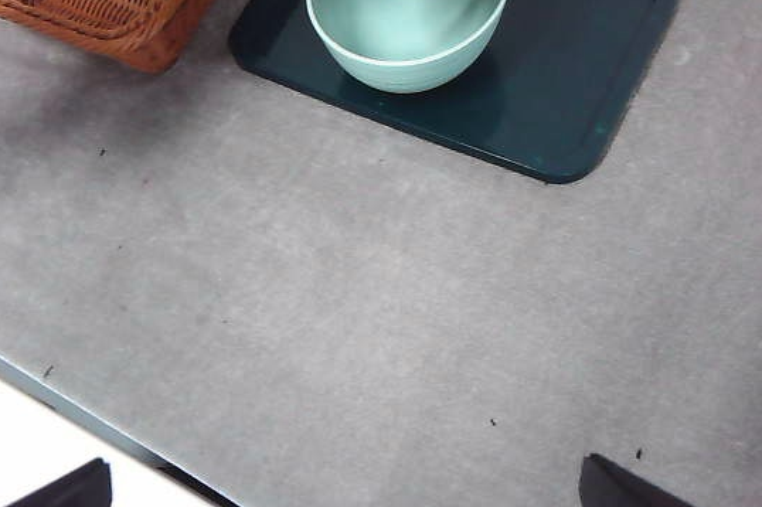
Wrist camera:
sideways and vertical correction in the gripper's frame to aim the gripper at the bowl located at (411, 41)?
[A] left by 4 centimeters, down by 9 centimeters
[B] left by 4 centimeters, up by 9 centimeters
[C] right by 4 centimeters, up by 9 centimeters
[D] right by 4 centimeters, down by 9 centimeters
C
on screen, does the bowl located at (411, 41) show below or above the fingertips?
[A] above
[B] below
A
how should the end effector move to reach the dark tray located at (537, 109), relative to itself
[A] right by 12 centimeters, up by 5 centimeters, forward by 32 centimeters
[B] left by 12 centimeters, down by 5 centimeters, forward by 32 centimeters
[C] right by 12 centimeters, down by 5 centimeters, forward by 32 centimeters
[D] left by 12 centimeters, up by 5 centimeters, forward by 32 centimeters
A
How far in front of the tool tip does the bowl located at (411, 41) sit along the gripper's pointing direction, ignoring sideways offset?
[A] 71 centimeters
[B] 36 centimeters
B
